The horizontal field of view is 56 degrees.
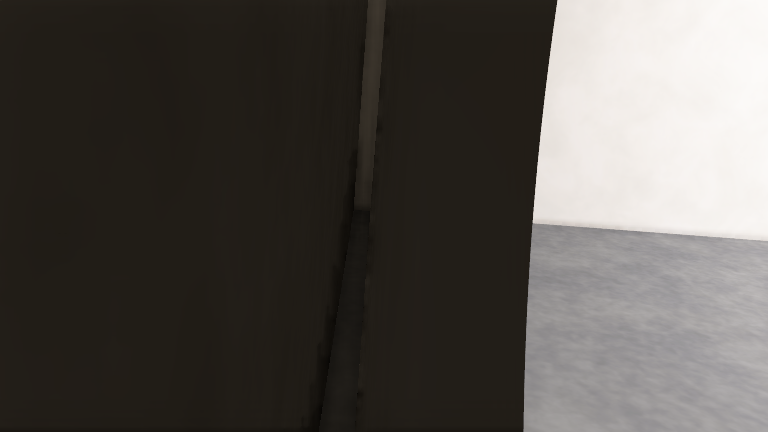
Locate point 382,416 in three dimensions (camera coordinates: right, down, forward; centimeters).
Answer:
(0.0, 3.1, 11.2)

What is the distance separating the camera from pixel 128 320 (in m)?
0.233

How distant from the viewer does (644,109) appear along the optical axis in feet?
10.846

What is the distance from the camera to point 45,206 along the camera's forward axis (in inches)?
6.58

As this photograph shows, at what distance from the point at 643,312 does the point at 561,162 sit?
1.101 meters

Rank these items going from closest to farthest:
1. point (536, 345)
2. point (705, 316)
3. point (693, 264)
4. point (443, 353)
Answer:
point (443, 353) < point (536, 345) < point (705, 316) < point (693, 264)

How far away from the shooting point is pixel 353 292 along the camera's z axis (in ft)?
7.898

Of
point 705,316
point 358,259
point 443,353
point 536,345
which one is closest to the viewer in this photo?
point 443,353

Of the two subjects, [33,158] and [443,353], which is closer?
[443,353]

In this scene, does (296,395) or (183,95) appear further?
(296,395)

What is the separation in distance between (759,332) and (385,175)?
8.116ft

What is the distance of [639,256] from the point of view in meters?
3.062

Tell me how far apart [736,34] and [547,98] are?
0.880 m

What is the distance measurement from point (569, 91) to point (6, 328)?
3.320 meters

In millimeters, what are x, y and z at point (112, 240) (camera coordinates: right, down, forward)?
(-81, 7, 213)

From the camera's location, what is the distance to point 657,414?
1781 millimetres

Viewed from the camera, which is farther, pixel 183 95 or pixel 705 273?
pixel 705 273

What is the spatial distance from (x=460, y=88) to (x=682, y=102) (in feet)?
11.721

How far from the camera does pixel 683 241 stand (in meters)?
3.347

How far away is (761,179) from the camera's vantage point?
11.136 ft

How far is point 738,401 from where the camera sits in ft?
6.164

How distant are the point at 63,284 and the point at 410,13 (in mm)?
116

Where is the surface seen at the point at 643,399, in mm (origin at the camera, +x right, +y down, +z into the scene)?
(671, 474, 1849)
